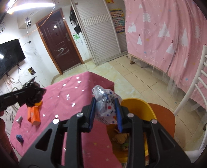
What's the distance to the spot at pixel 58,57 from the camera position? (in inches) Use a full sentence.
The spot at pixel 58,57 is at a depth of 84.1 in.
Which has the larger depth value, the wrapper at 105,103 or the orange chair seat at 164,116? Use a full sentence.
Of the pair the wrapper at 105,103 and the orange chair seat at 164,116, the one farther out is the orange chair seat.
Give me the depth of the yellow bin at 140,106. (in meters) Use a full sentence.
The camera is separated from the yellow bin at 140,106 by 0.281 m.
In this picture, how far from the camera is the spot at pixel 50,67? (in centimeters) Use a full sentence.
Seen from the camera, the spot at pixel 50,67 lies at a depth of 213.3 cm.
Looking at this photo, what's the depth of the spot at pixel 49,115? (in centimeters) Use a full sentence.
In this image, the depth of the spot at pixel 49,115 is roughly 18.2 cm.
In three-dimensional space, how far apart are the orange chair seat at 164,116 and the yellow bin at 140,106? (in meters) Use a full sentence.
From the orange chair seat at 164,116 to the yellow bin at 140,106 it is 0.250 m.
